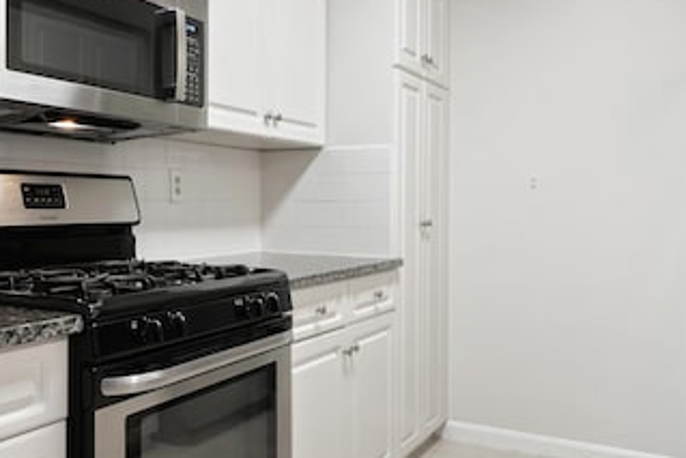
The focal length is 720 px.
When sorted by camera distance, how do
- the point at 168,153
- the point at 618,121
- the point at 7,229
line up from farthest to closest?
the point at 618,121
the point at 168,153
the point at 7,229

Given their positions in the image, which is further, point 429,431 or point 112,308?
point 429,431

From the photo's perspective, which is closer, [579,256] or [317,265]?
[317,265]

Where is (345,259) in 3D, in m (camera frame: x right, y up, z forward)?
(0.00, -0.12, 2.90)

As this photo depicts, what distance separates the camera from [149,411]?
1.52 meters

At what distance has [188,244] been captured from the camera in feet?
8.88

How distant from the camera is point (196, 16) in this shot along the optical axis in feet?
6.82

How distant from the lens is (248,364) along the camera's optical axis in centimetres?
186

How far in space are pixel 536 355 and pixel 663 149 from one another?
106 centimetres

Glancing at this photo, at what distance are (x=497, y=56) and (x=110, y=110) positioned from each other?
2.26 meters

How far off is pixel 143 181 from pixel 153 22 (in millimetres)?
694

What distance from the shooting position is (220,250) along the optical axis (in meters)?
2.93

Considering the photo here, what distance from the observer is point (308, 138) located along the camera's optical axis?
2914 mm

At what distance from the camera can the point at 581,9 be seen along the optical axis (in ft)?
11.0

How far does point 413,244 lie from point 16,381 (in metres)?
2.13

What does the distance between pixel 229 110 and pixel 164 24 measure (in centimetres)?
47

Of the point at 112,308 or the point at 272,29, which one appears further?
the point at 272,29

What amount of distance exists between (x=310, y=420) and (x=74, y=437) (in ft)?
3.50

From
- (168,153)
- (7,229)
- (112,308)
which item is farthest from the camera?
(168,153)

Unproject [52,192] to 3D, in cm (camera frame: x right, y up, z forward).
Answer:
(-84, 10, 197)

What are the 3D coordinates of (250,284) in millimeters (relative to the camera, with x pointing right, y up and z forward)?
(-246, -144, 1858)

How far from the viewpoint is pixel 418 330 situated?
3.25m

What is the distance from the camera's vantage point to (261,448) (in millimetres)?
1969
